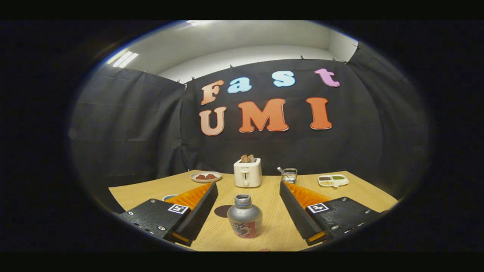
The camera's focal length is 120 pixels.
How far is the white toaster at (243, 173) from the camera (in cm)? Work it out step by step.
True span ≈ 14.0 cm
Edges: (234, 174), (261, 172)
Span in the image = sqrt((261 - 234)^2 + (174 - 172)^2) = 27 px
Distance from the camera = focal length * true span / span in the image = 120 * 14.0 / 27 = 62.2 cm
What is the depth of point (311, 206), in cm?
7.4
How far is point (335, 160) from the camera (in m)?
0.722
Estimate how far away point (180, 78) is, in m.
1.372
